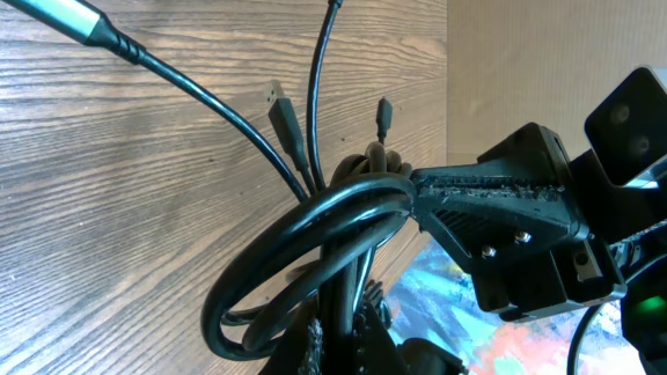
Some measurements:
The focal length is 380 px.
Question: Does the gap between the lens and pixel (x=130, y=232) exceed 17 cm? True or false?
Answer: True

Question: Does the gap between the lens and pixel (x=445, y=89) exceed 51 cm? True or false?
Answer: True

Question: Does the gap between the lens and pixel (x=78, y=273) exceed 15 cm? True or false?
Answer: True

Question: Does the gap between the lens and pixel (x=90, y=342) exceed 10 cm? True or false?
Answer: True

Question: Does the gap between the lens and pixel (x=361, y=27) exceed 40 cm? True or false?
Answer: True

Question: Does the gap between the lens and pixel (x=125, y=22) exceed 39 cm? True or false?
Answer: False

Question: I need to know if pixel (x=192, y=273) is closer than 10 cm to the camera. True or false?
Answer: False

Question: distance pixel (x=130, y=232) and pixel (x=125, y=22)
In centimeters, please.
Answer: That's roughly 14.1 cm.

